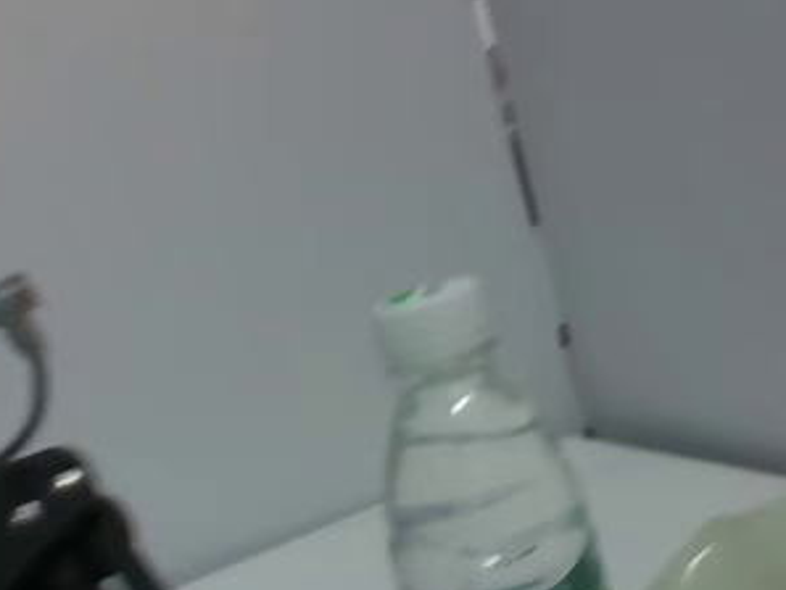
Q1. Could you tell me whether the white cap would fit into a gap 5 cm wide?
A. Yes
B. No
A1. A

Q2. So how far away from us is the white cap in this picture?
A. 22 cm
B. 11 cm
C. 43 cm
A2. C

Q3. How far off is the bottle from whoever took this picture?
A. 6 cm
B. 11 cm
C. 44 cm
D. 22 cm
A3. C

